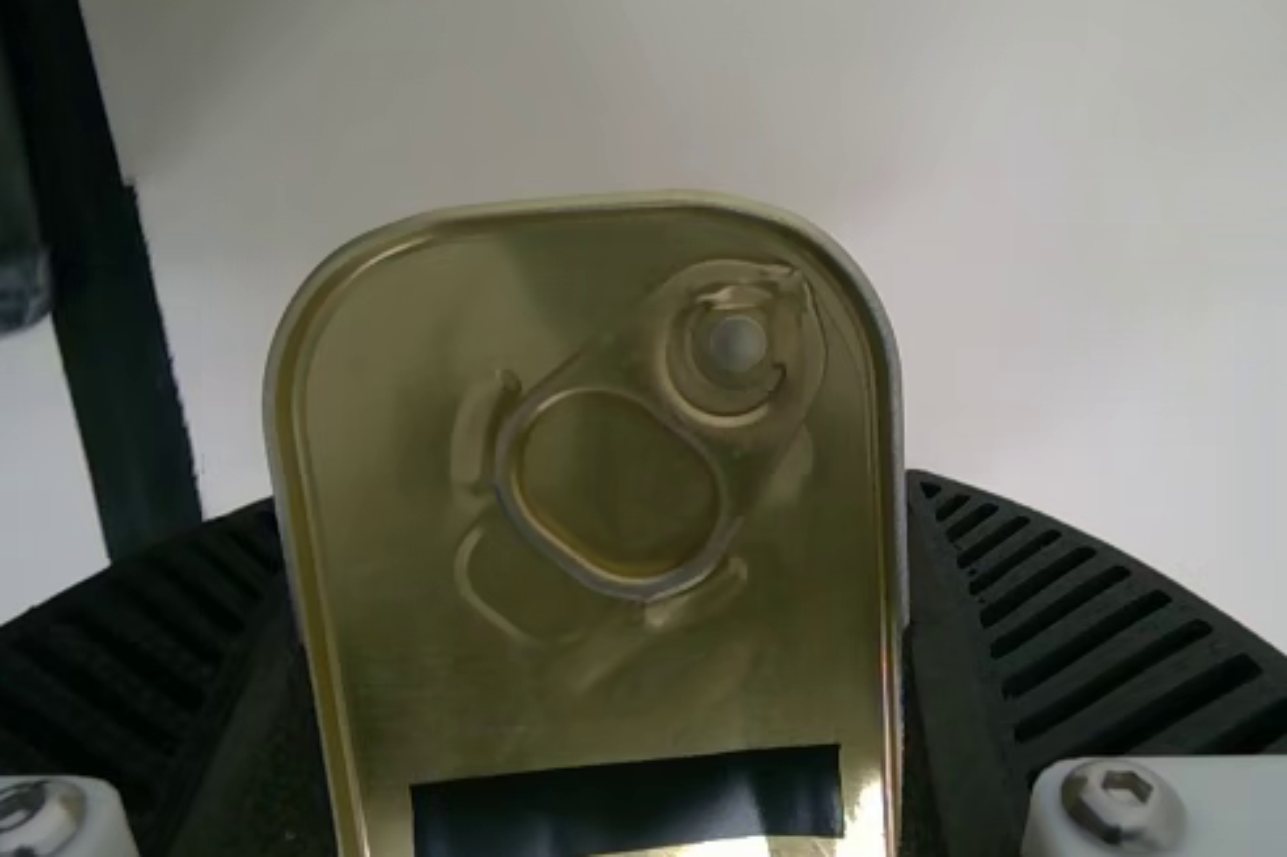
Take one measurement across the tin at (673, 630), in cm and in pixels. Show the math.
Real size: about 5.2 cm
Edges: (306, 637), (898, 626)
Size in the image = sqrt((898 - 306)^2 + (637 - 626)^2) = 592 px
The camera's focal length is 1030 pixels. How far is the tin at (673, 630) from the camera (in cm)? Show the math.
Distance from the camera = focal length * real size / size in the image = 1030 * 5.2 / 592 = 9.0 cm
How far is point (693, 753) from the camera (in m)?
0.093
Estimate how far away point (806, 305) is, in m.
0.090
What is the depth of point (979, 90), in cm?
20.0
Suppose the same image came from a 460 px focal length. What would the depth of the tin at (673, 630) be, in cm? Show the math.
Distance from the camera = focal length * real size / size in the image = 460 * 5.2 / 592 = 4.0 cm
